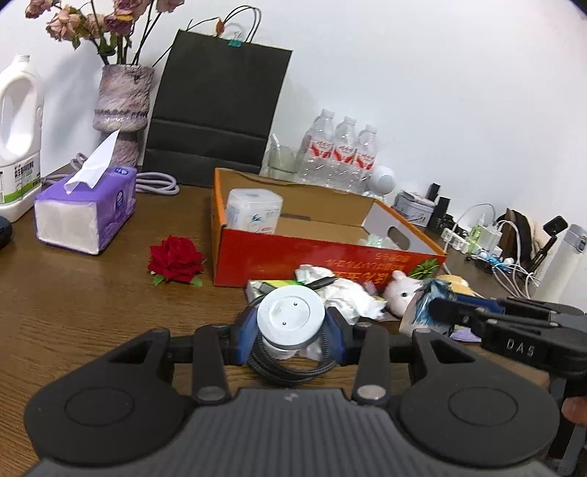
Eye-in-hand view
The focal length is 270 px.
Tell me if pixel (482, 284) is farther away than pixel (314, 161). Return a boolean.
false
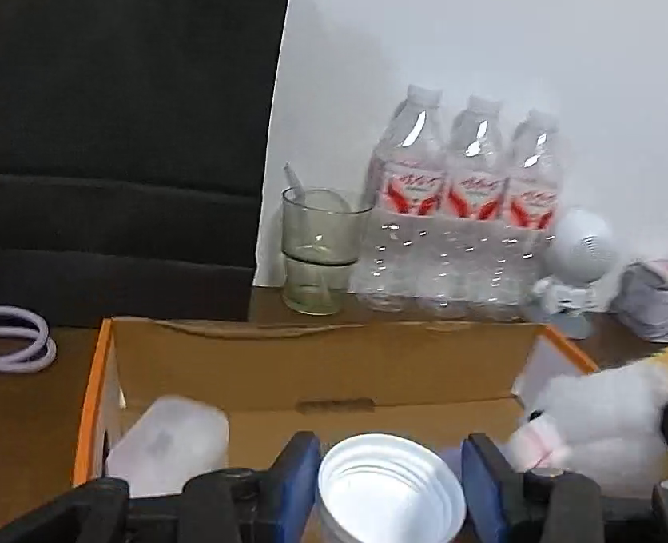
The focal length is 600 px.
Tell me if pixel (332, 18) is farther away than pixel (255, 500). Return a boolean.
true
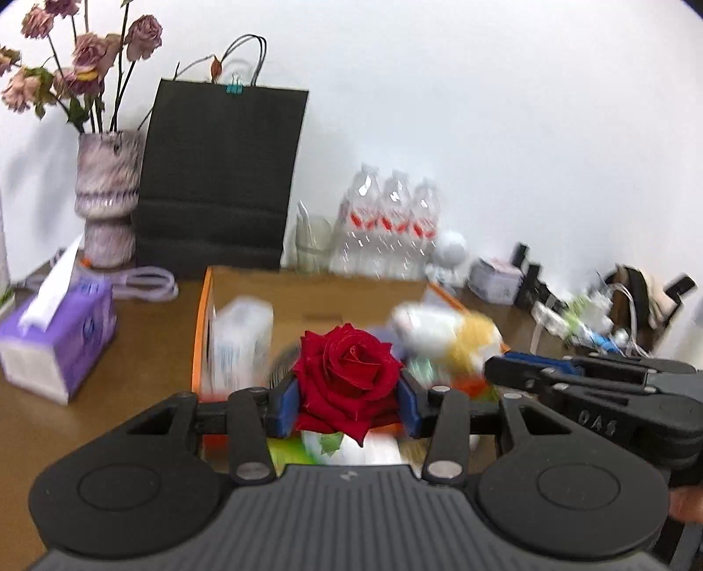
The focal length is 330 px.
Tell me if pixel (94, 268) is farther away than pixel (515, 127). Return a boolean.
false
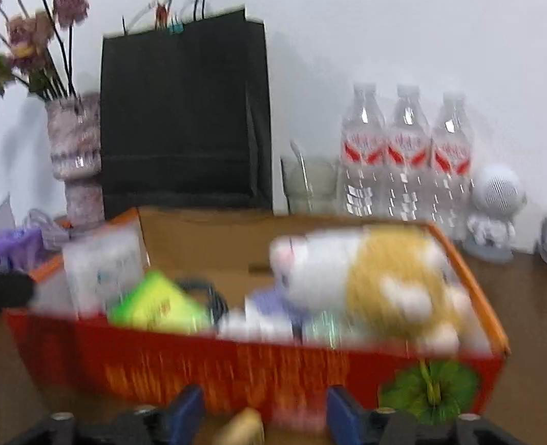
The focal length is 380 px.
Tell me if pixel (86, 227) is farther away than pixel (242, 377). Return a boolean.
true
